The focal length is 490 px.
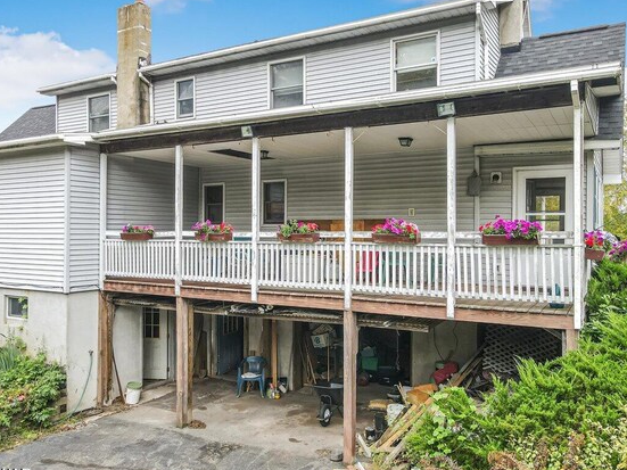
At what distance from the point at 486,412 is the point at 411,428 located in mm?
2222

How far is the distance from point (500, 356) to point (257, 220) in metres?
5.06

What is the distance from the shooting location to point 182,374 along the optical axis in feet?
32.6

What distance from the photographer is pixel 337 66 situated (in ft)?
35.8

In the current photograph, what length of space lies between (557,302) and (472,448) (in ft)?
7.58

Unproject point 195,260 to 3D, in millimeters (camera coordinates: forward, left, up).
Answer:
(9808, 2374, -500)

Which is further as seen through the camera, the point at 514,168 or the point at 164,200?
the point at 164,200

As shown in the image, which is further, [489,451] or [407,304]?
[407,304]

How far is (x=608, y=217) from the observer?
28.6 metres

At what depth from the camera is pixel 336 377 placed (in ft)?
40.2

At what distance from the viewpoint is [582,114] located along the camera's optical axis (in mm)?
6620

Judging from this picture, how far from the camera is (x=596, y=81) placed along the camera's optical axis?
6.73 m

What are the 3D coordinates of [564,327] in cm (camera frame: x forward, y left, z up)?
(664, -332, -122)

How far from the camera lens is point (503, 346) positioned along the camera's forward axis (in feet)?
29.6

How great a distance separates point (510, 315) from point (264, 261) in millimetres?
4343

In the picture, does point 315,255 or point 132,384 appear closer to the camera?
point 315,255

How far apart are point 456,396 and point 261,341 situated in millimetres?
7221

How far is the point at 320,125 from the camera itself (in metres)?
8.49

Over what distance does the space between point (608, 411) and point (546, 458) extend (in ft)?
2.57

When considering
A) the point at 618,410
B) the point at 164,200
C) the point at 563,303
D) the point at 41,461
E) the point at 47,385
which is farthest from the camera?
the point at 164,200

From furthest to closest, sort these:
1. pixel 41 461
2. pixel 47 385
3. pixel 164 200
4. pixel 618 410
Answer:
pixel 164 200, pixel 47 385, pixel 41 461, pixel 618 410

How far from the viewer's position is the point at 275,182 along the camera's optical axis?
40.8 ft

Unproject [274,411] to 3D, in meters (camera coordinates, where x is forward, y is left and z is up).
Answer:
(10.75, 0.85, -3.83)
